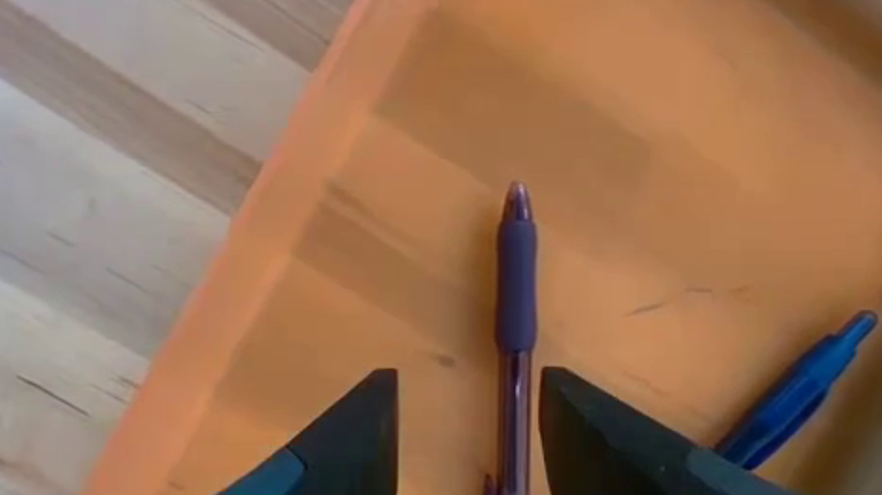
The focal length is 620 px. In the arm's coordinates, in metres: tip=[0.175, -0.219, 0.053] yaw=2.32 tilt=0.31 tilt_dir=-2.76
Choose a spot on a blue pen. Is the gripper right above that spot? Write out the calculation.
Blue pen: pixel (788, 407)
Going straight down, the gripper lands at: (431, 339)
Gap right in the picture ≈ 0.107 m
Gap up in the picture ≈ -0.022 m
Picture right, in the arm's axes = (cos(yaw), sin(yaw)) = (cos(2.32), sin(2.32)) = (-0.681, 0.732)
Picture up, in the arm's axes = (-sin(yaw), cos(yaw)) = (-0.732, -0.681)
Move = gap right × picture right + gap up × picture up = 0.107 × (-0.681, 0.732) + (-0.022) × (-0.732, -0.681) = (-0.057, 0.093) m
Goal = tip + move = (0.175, -0.219) + (-0.057, 0.093) = (0.118, -0.126) m
Length of the move = √((-0.057)² + 0.093²) = 0.109 m
Lined up (within 0.02 m)? 0.109 ≥ 0.02, so no
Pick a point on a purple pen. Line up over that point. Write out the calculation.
Purple pen: pixel (507, 488)
Going straight down, the gripper lands at: (431, 339)
Gap right in the picture ≈ 0.021 m
Gap up in the picture ≈ -0.043 m
Picture right, in the arm's axes = (cos(yaw), sin(yaw)) = (cos(2.32), sin(2.32)) = (-0.681, 0.732)
Picture up, in the arm's axes = (-sin(yaw), cos(yaw)) = (-0.732, -0.681)
Move = gap right × picture right + gap up × picture up = 0.021 × (-0.681, 0.732) + (-0.043) × (-0.732, -0.681) = (0.017, 0.045) m
Goal = tip + move = (0.175, -0.219) + (0.017, 0.045) = (0.192, -0.174) m
Length of the move = √(0.017² + 0.045²) = 0.048 m
Lined up already (within 0.02 m)? 0.048 ≥ 0.02, so no
